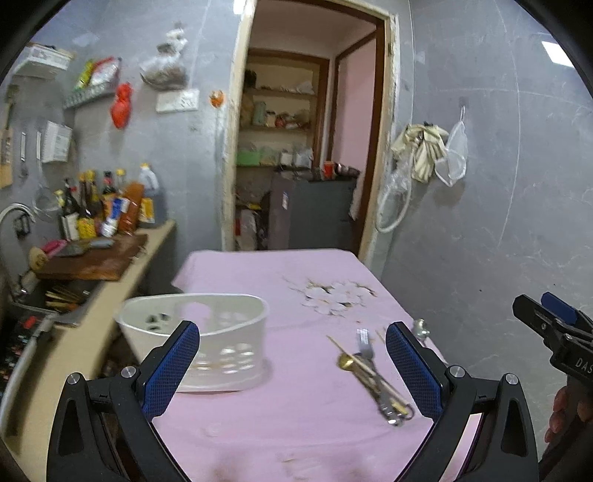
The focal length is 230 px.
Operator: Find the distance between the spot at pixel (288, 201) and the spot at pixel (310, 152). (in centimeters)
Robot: 93.9 centimeters
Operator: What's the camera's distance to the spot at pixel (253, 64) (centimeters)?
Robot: 159.5 centimeters
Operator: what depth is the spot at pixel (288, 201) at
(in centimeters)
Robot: 137.7 centimeters
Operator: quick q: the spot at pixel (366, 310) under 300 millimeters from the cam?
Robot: No
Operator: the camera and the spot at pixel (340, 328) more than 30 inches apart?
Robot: No
